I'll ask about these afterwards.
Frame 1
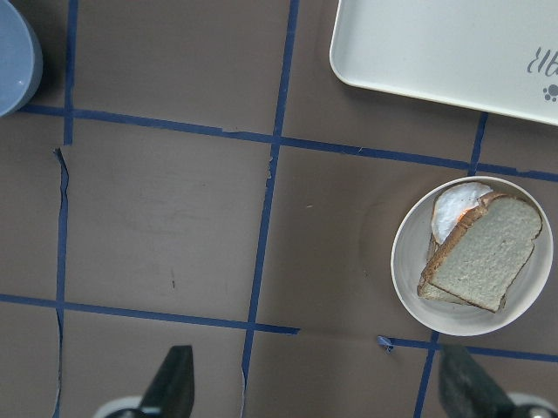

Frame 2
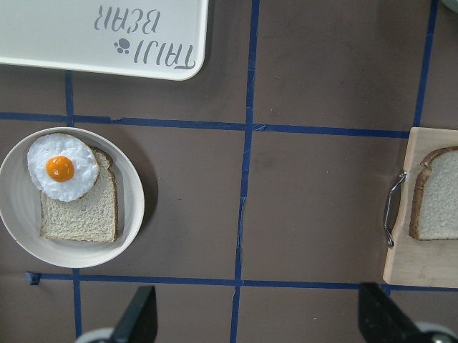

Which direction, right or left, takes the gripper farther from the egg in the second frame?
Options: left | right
right
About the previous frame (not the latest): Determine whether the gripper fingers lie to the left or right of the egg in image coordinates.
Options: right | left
left
